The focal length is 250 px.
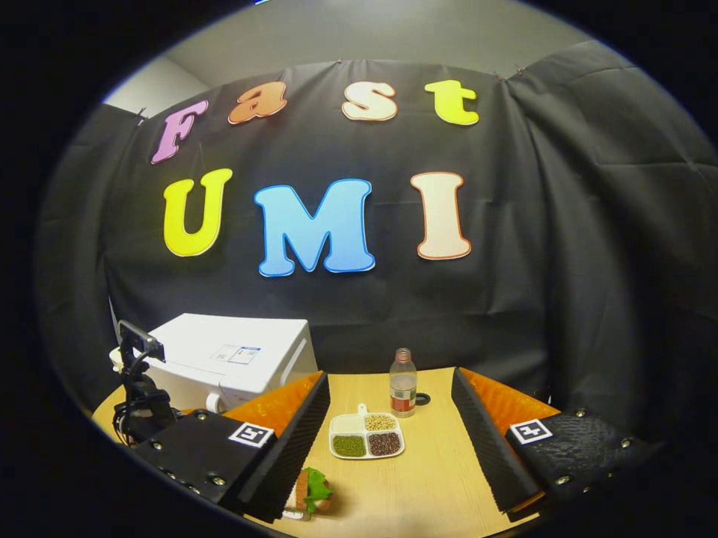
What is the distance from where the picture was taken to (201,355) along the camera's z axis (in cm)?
35.0

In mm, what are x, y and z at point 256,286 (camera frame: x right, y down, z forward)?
(-305, 57, 661)

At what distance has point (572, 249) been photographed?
1.574 feet

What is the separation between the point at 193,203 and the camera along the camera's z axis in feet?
2.04

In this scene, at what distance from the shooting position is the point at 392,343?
0.67 meters

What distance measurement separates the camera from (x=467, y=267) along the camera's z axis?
0.64 m

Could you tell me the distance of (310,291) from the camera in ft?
2.17

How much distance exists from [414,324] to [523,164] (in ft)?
2.26

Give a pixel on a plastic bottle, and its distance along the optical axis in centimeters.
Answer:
(402, 392), 42.8 centimeters

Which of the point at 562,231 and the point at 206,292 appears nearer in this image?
the point at 562,231

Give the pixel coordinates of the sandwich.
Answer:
(311,489)

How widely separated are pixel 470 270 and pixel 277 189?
0.62 m

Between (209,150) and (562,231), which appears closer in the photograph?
(562,231)

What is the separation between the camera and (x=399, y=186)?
2.074 ft

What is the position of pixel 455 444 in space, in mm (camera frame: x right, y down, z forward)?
(175, 393, 319)

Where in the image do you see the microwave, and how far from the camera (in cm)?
(236, 359), 35.3 cm

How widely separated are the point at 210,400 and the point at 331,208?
1.912ft

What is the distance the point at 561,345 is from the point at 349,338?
66.8cm

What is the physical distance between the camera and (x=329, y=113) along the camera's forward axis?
1.976 ft
